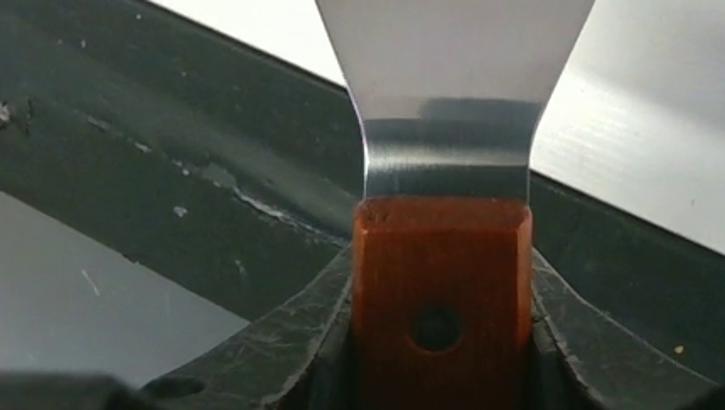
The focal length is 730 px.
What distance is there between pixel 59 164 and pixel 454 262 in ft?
0.926

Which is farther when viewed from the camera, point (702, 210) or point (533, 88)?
point (702, 210)

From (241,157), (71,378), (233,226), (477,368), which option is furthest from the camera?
(233,226)

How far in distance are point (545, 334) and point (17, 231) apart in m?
0.355

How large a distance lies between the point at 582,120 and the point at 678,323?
0.246 feet

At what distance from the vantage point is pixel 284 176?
10.73 inches

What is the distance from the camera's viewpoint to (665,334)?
0.228 m

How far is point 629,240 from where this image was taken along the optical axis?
21.5cm

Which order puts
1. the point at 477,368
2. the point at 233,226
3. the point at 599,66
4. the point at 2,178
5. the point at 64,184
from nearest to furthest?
the point at 477,368, the point at 599,66, the point at 233,226, the point at 64,184, the point at 2,178

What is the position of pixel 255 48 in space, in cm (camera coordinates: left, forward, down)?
(3.5, 24.7, -5.2)

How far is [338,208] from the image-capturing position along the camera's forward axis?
0.268 m

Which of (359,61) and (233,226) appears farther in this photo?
(233,226)

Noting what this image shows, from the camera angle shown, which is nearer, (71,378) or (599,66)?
(71,378)

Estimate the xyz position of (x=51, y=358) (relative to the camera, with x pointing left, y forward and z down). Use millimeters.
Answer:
(176, 451, 87)

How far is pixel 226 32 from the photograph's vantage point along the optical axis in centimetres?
24.8

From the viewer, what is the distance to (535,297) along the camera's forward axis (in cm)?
10.3

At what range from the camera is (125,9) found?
10.44 inches

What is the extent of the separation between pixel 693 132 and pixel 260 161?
0.503ft

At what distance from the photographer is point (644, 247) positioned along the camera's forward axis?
214mm

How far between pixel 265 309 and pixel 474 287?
237mm

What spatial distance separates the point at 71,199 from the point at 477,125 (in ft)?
0.941

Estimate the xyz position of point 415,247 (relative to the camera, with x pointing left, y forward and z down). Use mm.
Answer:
(-7, 96, 5)

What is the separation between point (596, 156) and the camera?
20.5cm
